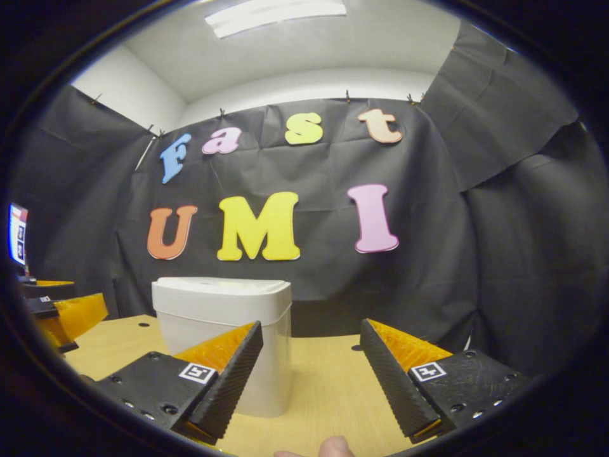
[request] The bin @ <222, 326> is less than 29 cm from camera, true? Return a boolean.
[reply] true
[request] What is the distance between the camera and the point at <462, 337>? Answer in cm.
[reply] ~54.8 cm
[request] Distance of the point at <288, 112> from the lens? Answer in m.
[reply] ~0.977 m
